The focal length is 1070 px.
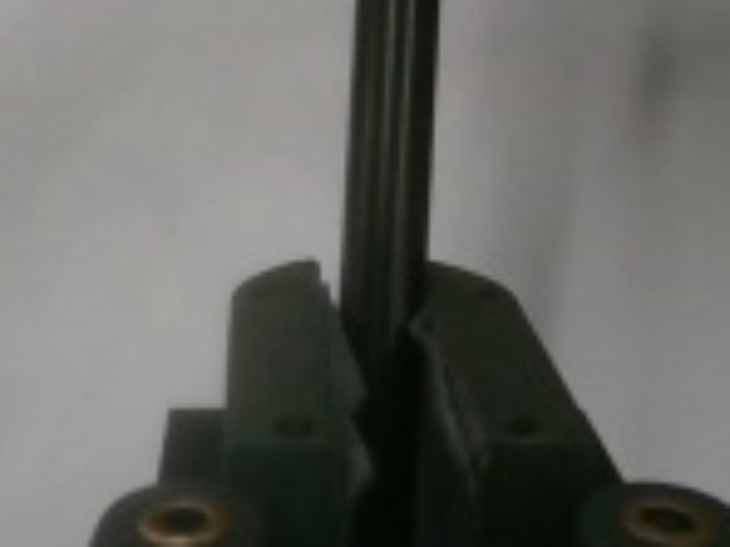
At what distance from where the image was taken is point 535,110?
0.299 m

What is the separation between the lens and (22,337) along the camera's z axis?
21.5 centimetres

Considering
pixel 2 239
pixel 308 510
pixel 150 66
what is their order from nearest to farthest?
1. pixel 308 510
2. pixel 2 239
3. pixel 150 66

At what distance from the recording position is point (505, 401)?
83 mm

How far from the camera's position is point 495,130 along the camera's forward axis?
0.289m

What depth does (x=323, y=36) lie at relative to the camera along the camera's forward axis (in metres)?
0.314

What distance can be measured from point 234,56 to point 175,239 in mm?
80

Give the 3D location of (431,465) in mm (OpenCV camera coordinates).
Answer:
(5, 16, 88)

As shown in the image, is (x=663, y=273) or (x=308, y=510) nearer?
(x=308, y=510)

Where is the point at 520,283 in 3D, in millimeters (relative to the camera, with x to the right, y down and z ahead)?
(34, 2, 246)

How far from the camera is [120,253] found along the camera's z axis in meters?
0.237

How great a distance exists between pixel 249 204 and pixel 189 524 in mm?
190

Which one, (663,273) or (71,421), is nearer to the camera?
(71,421)

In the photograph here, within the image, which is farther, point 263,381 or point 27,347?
point 27,347

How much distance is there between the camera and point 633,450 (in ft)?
0.704

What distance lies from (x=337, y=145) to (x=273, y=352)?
0.626 feet

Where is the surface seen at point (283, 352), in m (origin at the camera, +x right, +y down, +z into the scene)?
(-0.007, 0.007, 0.090)

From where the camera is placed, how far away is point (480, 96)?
11.81 inches

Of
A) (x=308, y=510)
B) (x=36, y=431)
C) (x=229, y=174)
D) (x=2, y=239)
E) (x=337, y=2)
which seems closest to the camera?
(x=308, y=510)

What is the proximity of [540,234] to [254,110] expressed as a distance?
0.082 metres

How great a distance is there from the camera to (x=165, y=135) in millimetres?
271

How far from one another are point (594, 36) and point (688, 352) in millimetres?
129
